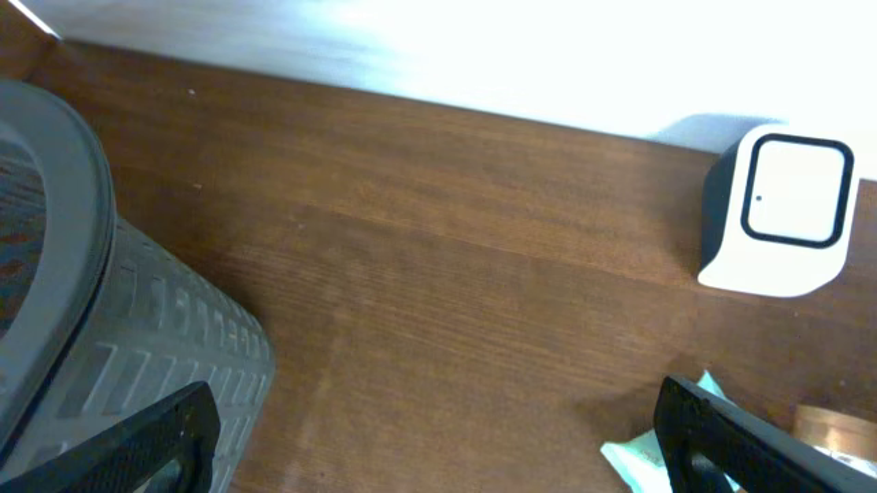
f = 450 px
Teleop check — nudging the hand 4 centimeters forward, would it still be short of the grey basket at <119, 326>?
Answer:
Yep.
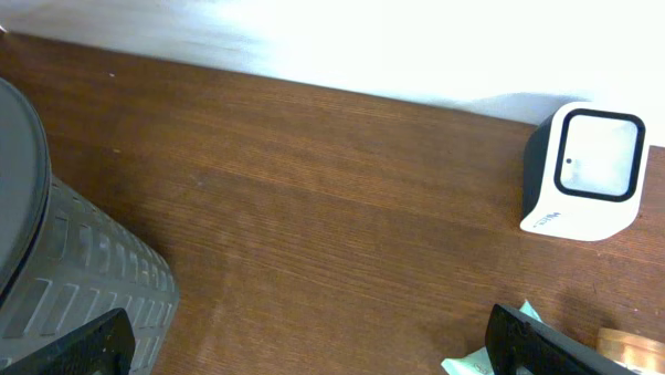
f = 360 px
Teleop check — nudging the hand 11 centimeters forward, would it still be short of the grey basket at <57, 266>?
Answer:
Nope.
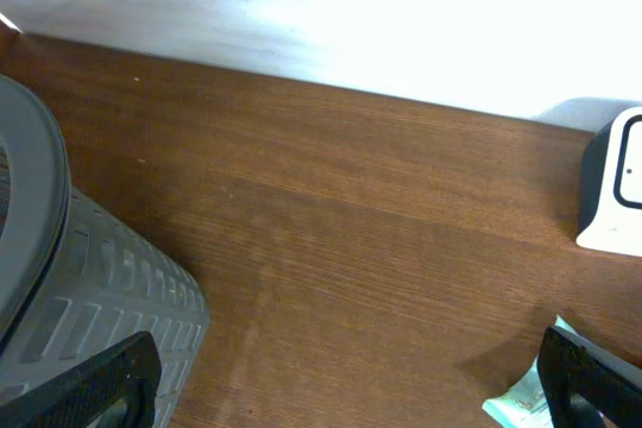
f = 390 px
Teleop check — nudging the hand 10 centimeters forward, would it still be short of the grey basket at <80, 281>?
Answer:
Nope.
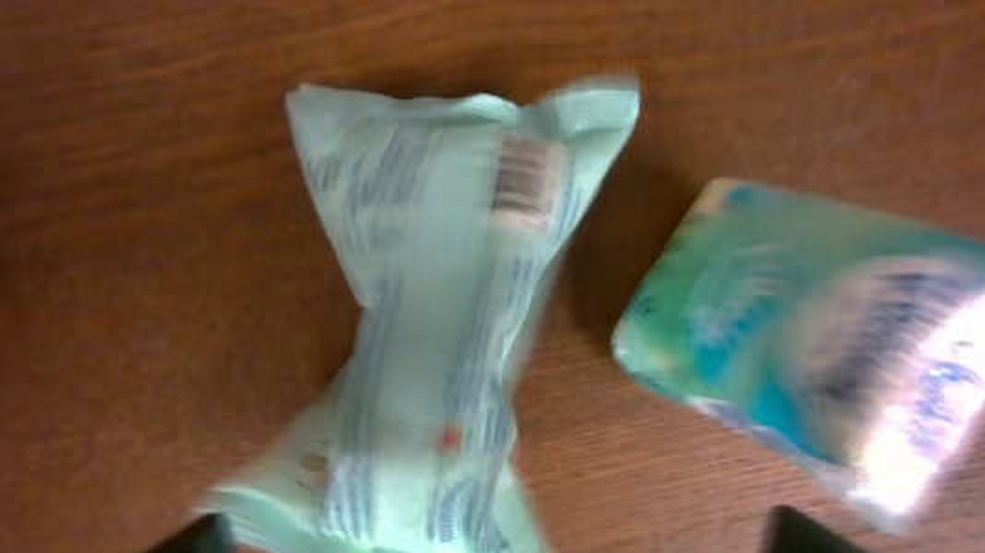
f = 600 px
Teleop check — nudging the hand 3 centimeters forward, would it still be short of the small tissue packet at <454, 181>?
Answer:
Yep.
